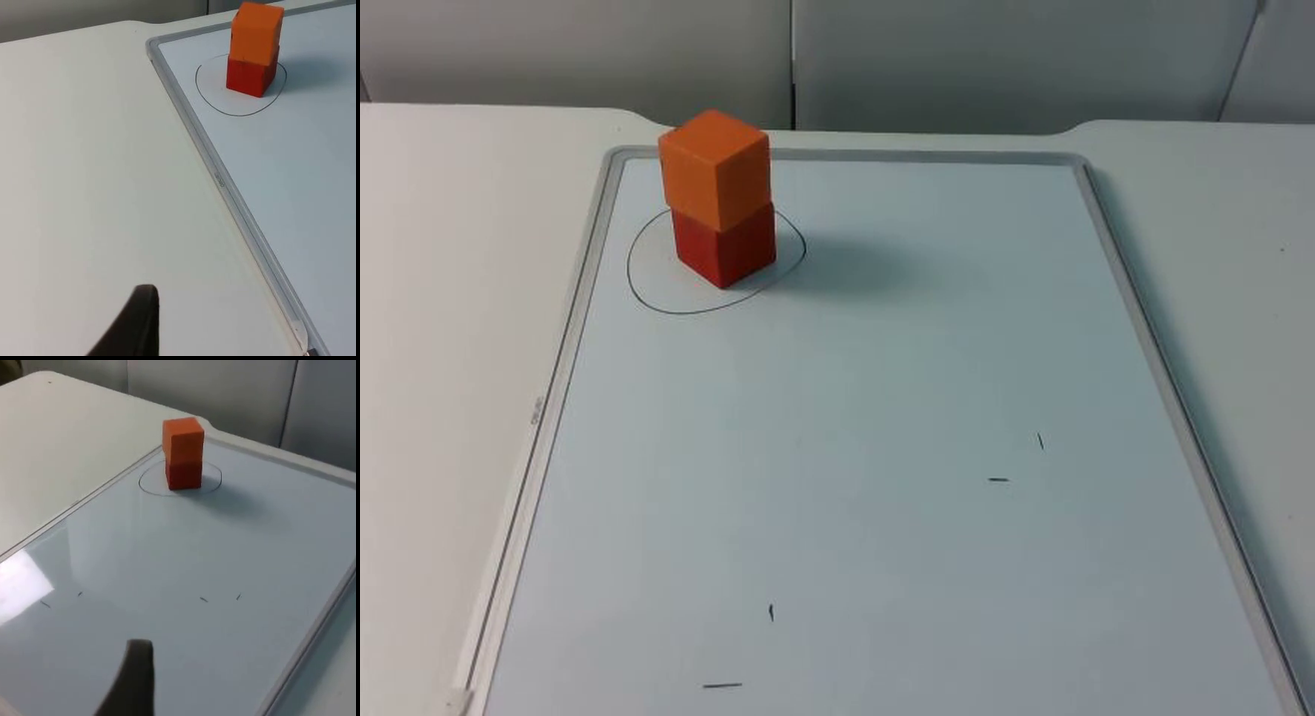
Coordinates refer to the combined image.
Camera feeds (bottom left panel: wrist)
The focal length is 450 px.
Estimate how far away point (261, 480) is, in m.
0.723
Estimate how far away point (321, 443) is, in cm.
82.5
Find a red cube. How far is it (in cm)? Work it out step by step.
Location: (184, 473)
Opposite edges: (167, 475), (201, 475)
Apparent span = 201 - 167 = 34 px
True span ≈ 5.3 cm
Depth = focal length * true span / apparent span = 450 * 5.3 / 34 = 70.1 cm
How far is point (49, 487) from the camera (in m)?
0.743
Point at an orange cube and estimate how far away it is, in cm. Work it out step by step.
Location: (182, 436)
Opposite edges: (183, 419), (183, 463)
Apparent span = 463 - 419 = 44 px
True span ≈ 6.5 cm
Depth = focal length * true span / apparent span = 450 * 6.5 / 44 = 66.5 cm
